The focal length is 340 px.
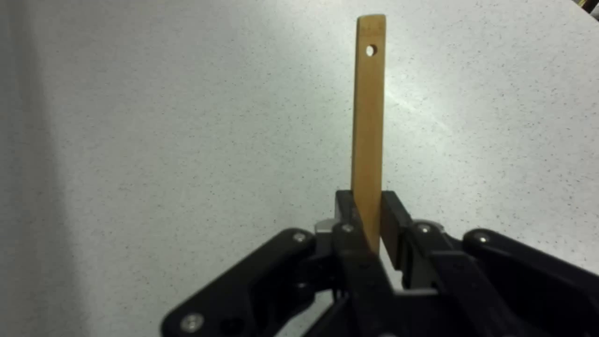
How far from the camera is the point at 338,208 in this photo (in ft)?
0.51

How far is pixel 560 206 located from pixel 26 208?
0.55 m

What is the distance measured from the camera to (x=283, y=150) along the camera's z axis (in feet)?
1.19

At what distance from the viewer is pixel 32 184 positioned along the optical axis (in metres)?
0.41

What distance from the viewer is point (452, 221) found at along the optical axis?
30.4 cm

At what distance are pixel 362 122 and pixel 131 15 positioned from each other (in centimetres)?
46.2

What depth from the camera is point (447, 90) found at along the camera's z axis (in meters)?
0.35

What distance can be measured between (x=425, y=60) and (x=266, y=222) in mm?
236

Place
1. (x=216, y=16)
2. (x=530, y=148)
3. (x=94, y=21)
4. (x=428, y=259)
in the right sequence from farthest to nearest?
(x=94, y=21), (x=216, y=16), (x=530, y=148), (x=428, y=259)

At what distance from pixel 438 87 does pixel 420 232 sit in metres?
0.27

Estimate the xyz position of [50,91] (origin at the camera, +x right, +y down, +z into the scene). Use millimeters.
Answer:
(-337, -105, 462)

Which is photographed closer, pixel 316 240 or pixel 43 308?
pixel 316 240

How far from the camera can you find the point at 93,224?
379 millimetres

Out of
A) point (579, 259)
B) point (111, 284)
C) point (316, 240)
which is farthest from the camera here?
point (111, 284)

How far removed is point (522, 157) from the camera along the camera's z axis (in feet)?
1.01

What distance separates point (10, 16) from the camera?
538 mm

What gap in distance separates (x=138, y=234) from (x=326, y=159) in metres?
0.21

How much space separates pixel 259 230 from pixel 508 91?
277 millimetres

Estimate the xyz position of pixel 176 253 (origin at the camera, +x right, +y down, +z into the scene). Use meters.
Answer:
(-0.127, 0.086, 0.348)

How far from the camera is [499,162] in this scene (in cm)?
31.2

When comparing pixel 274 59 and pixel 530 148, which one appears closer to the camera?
pixel 530 148

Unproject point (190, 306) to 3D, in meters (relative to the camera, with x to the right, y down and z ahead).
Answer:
(-0.028, 0.036, 0.089)

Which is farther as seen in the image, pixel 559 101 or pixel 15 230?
pixel 15 230
